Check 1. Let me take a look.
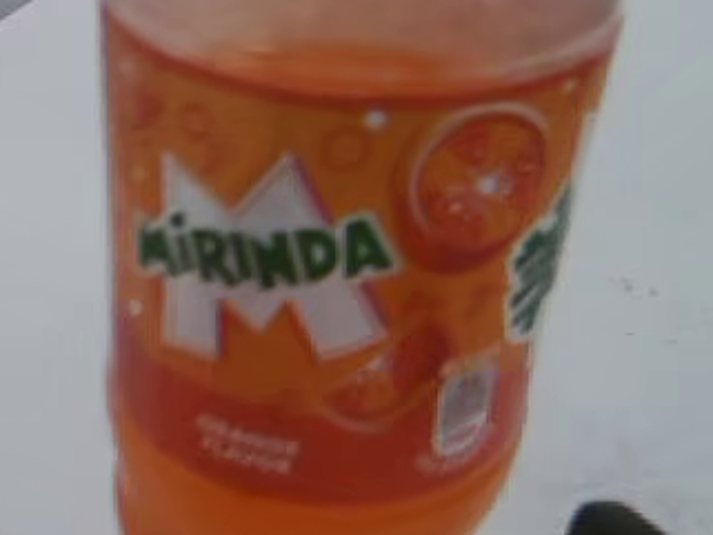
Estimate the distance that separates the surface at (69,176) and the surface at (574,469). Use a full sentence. The Euclidean distance from the surface at (69,176) to the surface at (574,469) measures 0.22 meters.
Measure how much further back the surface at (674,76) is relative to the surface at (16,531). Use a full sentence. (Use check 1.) How much farther the surface at (674,76) is than the surface at (16,531) from the camera: 0.26 meters.
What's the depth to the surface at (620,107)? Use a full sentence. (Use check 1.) Along the camera's viewing axis, the surface at (620,107) is 0.49 meters out.
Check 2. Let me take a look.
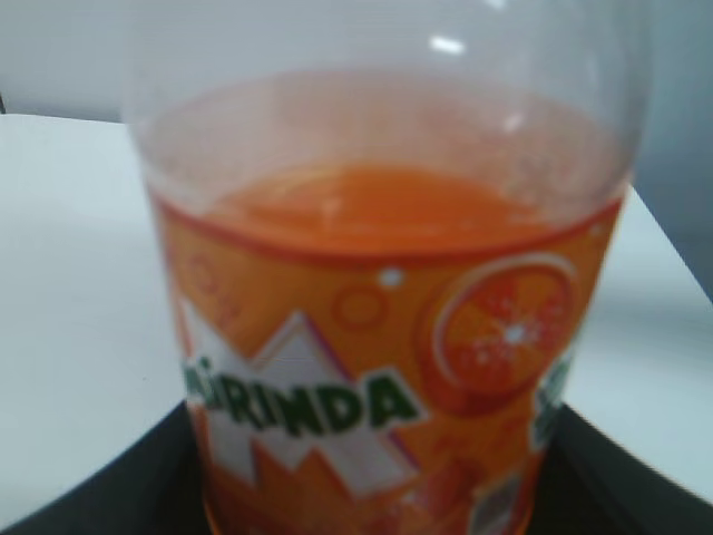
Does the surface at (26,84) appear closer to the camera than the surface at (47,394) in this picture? no
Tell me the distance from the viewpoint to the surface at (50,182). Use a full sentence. The camera sees the surface at (50,182) at a depth of 0.31 meters.
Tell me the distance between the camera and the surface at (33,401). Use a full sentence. The distance from the camera to the surface at (33,401) is 0.20 meters.
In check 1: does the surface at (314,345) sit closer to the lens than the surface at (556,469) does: yes
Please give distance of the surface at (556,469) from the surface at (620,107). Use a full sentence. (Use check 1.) Measured in 3D, the distance from the surface at (556,469) to the surface at (620,107) is 0.23 meters.
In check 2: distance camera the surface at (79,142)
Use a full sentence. Measured from the camera, the surface at (79,142) is 0.34 meters away.
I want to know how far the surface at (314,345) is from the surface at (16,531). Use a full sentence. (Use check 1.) In the real scene, the surface at (314,345) and the surface at (16,531) are separated by 0.16 meters, point to point.
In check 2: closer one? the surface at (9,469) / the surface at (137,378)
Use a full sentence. In the comparison between the surface at (9,469) and the surface at (137,378), the closer to the camera is the surface at (9,469).
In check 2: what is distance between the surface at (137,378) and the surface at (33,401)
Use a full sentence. The estimated distance from the surface at (33,401) to the surface at (137,378) is 0.04 meters.
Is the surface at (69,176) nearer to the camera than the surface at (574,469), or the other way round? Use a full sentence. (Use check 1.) Out of the surface at (574,469) and the surface at (69,176), closest to the camera is the surface at (574,469).
